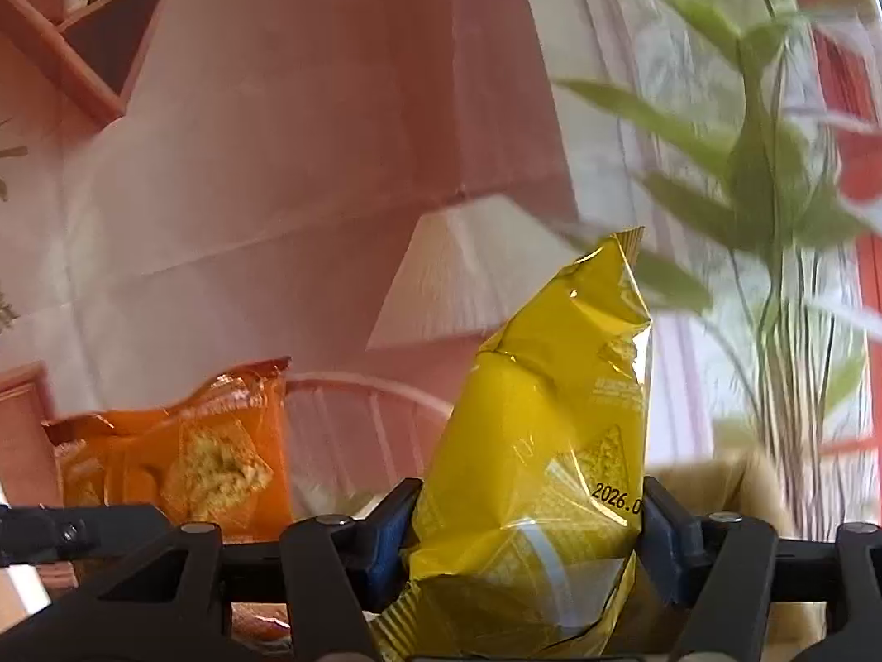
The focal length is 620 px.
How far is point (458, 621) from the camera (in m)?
0.108
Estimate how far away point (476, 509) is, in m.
0.113
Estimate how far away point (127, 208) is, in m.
0.575
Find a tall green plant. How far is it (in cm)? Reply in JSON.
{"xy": [762, 197], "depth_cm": 56.8}
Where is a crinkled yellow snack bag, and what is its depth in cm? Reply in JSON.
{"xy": [528, 510], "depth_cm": 11.1}
